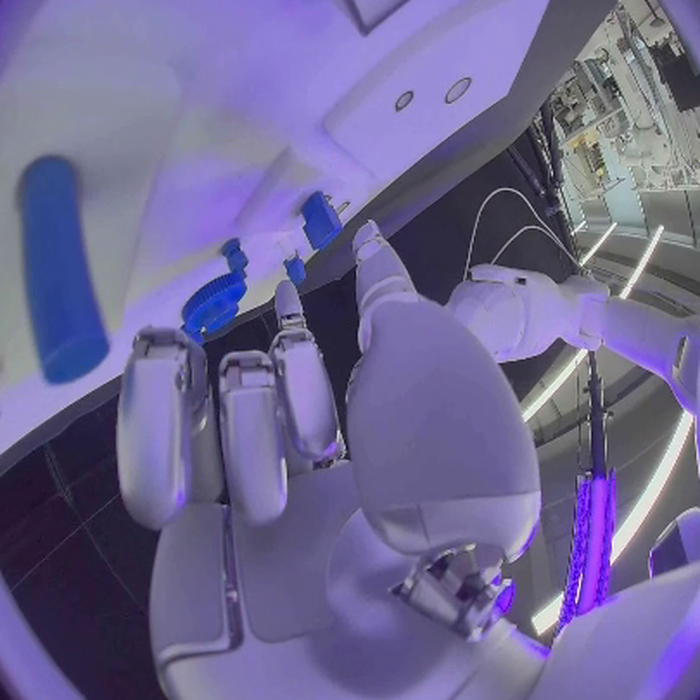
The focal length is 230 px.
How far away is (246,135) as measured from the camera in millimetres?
73

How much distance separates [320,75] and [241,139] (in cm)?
3.8

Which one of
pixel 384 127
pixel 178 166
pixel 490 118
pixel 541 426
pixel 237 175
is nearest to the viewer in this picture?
pixel 178 166

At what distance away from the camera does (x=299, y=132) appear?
0.295 feet

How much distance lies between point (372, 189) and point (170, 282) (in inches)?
7.41

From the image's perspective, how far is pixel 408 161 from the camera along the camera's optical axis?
192mm

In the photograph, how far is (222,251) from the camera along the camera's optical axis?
0.14 meters

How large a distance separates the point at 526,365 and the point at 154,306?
148.1 centimetres

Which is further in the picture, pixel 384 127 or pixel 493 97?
pixel 493 97

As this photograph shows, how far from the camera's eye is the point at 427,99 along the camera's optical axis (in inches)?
4.11

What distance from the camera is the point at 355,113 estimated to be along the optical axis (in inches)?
3.54

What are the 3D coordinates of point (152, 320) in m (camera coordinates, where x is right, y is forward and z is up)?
(-0.147, 0.137, 0.015)

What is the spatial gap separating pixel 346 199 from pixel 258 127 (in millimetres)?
119

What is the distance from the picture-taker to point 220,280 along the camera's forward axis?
0.545 ft

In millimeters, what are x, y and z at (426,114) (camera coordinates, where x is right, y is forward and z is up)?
(52, 121, 128)

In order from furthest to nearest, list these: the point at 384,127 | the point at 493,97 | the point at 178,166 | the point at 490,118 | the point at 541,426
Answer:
1. the point at 541,426
2. the point at 490,118
3. the point at 493,97
4. the point at 384,127
5. the point at 178,166

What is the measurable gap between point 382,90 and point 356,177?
3.13 inches

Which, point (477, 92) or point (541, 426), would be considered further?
point (541, 426)

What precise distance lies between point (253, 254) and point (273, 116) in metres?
0.12

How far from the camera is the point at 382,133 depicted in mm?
119

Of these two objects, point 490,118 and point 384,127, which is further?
point 490,118

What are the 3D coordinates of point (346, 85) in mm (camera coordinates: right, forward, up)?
(-2, 78, 95)

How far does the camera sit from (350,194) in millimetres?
179
